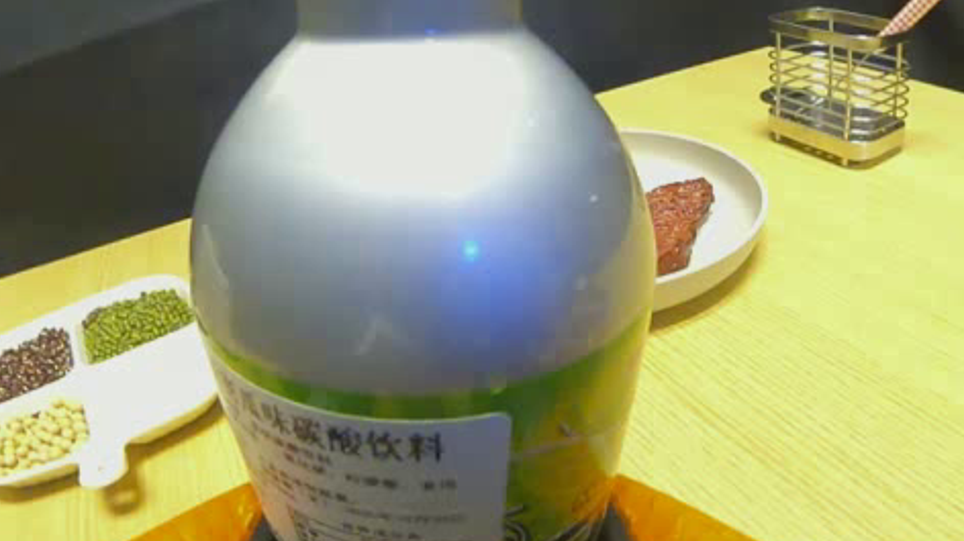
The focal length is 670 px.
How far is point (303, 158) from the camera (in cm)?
7.2
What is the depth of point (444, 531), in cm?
8.4
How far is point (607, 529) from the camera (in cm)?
11.6
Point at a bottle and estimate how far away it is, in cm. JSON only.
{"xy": [419, 229], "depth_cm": 6.9}
